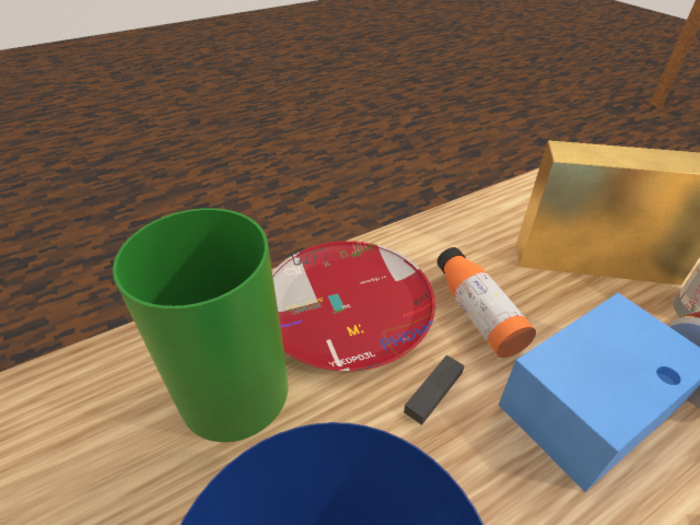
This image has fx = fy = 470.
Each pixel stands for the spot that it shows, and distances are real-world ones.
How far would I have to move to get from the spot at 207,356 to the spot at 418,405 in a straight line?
7 inches
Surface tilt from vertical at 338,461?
22 deg
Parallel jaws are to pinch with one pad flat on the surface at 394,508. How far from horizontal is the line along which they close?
26 deg
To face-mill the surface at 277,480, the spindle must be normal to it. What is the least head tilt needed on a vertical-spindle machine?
67 deg
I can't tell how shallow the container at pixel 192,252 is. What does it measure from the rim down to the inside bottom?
6 inches
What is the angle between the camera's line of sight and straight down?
47 deg
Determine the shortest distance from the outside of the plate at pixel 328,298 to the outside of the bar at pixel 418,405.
1 inch
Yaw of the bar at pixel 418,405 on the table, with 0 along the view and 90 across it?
40 deg
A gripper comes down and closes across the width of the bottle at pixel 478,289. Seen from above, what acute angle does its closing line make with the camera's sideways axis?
21 deg
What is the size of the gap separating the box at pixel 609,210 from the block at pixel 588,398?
4 inches
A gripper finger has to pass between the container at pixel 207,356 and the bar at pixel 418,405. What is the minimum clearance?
4 inches
